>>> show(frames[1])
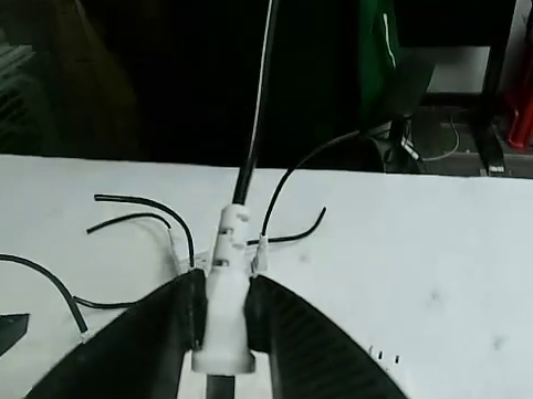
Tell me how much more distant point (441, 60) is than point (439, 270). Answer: 1162 mm.
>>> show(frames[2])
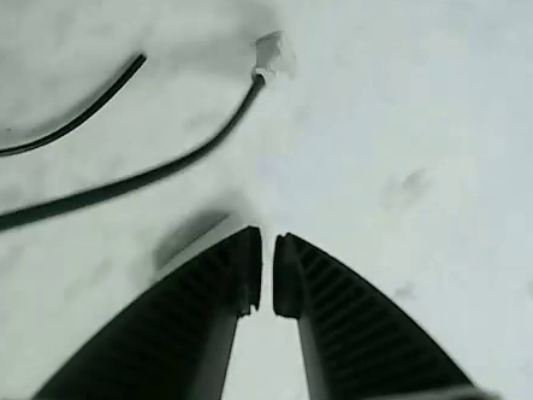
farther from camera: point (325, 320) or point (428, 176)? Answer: Point (428, 176).
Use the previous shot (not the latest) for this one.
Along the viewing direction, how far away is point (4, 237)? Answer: 531 mm.
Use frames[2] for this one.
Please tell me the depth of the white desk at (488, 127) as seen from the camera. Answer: 277 mm.
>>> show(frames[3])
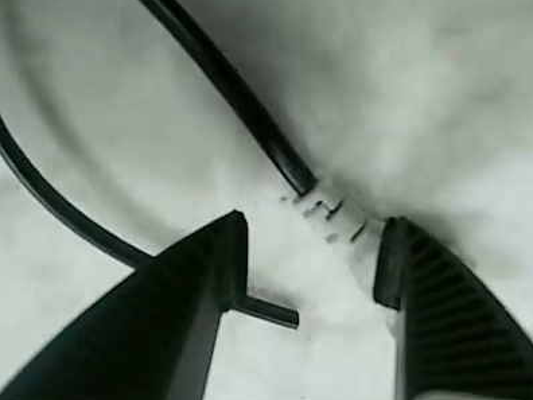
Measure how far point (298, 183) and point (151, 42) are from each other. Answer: 38 mm.
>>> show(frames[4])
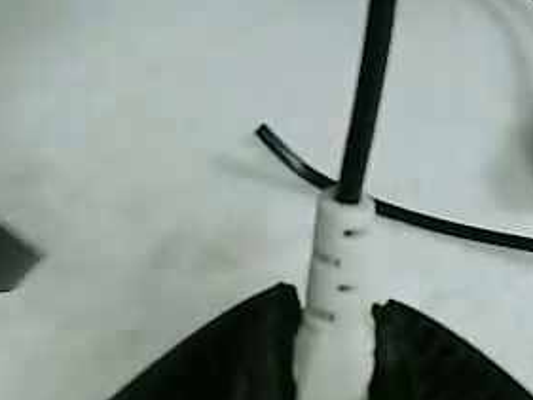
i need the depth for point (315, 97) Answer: 323 mm.
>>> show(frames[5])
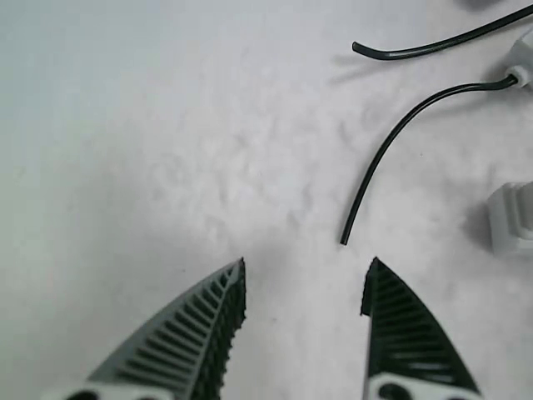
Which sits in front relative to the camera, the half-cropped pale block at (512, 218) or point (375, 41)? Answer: The half-cropped pale block at (512, 218).
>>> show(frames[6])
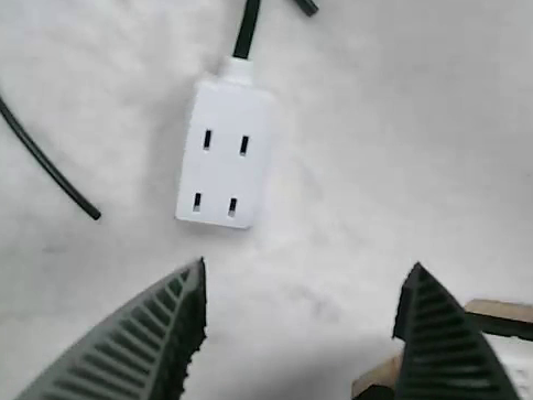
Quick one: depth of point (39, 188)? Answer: 171 mm.
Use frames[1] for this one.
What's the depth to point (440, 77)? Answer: 1627 mm.
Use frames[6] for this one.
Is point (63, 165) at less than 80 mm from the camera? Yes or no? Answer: No.
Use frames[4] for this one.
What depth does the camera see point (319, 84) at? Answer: 328 mm.
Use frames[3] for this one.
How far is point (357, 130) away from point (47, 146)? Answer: 59 mm.
